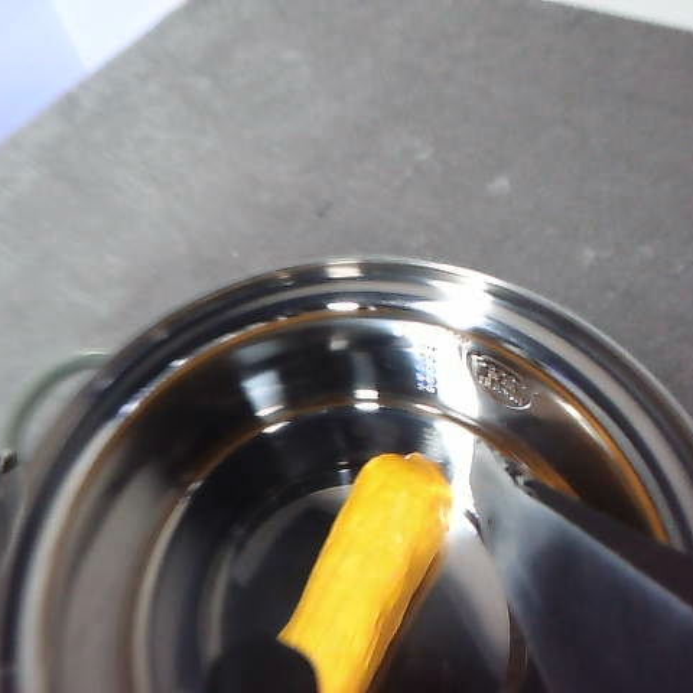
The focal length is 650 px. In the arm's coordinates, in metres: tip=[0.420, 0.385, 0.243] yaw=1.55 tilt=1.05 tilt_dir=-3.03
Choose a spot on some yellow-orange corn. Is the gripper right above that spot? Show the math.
Yellow-orange corn: pixel (380, 565)
Spot straight below the gripper: (325, 635)
Offset right in the image ≈ 0.022 m
Offset up in the image ≈ 0.022 m
Image right, in the arm's axes = (cos(yaw), sin(yaw)) = (cos(1.55), sin(1.55)) = (0.021, 1.000)
Image up, in the arm's axes = (-sin(yaw), cos(yaw)) = (-1.000, 0.021)
Move = offset right × image right + offset up × image up = 0.022 × (0.021, 1.000) + 0.022 × (-1.000, 0.021) = (-0.022, 0.022) m
New position = tip + move = (0.420, 0.385) + (-0.022, 0.022) = (0.398, 0.407) m
Distance to move = √((-0.022)² + 0.022²) = 0.031 m
Lined up (within 0.02 m)? 0.031 ≥ 0.02, so no
